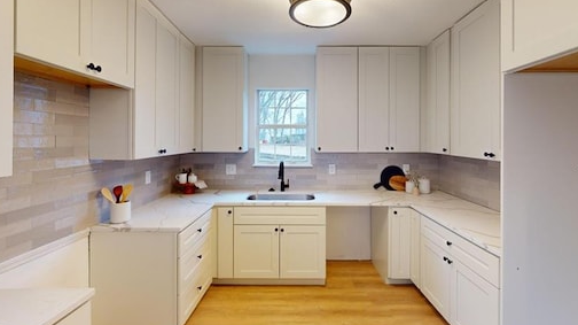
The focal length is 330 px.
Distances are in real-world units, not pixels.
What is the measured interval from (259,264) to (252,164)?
124cm

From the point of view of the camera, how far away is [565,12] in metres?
1.13

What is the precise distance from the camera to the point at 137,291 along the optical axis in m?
2.16

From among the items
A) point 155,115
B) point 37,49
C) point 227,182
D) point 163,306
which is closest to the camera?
point 37,49

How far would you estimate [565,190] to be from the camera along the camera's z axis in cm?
142

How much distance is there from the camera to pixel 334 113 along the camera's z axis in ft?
11.5

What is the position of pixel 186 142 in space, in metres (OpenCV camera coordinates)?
(-1.02, -0.19, 3.29)

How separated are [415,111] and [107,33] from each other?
2.85 m

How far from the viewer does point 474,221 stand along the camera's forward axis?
7.53 feet

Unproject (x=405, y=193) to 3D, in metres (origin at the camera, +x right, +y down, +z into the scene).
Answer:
(1.28, 0.34, 3.56)

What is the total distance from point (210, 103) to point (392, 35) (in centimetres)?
196

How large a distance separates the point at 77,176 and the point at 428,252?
2.63 m

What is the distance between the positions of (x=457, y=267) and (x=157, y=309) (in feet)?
6.63

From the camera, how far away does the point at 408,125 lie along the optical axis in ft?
11.4

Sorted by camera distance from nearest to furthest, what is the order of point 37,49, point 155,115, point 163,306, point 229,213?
point 37,49 → point 163,306 → point 155,115 → point 229,213

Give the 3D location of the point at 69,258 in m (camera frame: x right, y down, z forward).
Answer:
(-1.31, 0.58, 1.96)

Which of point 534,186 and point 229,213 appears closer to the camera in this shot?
point 534,186

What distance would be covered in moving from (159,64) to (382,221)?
2456 mm

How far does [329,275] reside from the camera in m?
3.36

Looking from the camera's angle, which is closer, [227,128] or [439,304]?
[439,304]

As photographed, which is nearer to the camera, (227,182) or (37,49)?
(37,49)

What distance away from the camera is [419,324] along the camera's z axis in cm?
238

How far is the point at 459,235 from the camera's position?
2.11 metres
